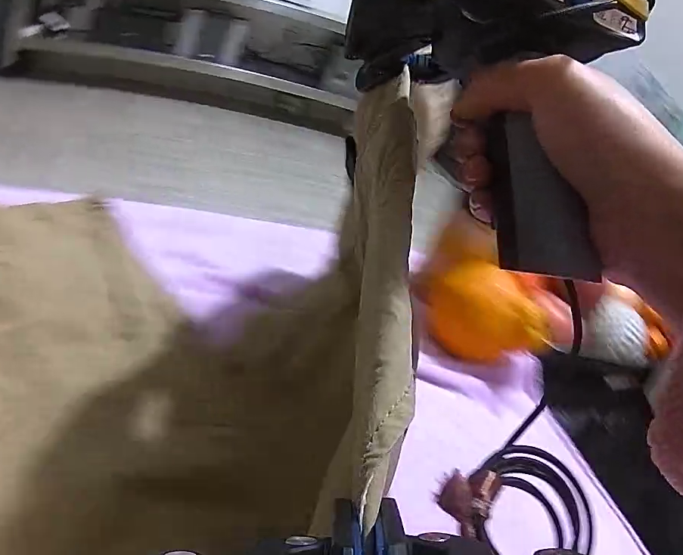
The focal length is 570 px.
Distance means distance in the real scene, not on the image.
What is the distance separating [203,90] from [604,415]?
2.250 m

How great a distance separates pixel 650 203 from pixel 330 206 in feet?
5.253

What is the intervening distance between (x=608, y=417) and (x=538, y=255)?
45.6 centimetres

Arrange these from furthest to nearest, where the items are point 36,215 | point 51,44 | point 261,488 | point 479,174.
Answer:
1. point 51,44
2. point 36,215
3. point 261,488
4. point 479,174

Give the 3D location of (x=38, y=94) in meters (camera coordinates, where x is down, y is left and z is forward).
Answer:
(-0.742, 1.132, 1.837)

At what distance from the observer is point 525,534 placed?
0.373 m

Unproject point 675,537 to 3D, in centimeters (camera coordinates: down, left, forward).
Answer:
(23.9, -32.6, 43.2)

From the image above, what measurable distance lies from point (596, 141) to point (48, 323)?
14.42 inches

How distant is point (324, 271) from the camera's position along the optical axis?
1.903 feet

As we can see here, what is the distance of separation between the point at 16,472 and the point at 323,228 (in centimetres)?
137.3

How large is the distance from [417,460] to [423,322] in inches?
7.73

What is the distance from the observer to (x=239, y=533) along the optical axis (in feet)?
0.936

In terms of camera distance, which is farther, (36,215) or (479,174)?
(36,215)

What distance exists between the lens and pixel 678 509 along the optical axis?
47.1cm

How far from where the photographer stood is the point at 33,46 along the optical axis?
6.018 ft

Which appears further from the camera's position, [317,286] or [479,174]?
[317,286]

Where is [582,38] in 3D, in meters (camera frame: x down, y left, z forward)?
(-0.112, -0.104, 0.220)

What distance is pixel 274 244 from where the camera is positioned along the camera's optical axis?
600mm

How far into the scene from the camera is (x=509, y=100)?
0.225 meters

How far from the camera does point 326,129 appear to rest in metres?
2.484

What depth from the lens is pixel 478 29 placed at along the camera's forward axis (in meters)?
0.228

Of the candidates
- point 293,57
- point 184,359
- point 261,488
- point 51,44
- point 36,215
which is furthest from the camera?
point 293,57

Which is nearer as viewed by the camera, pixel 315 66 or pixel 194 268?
pixel 194 268
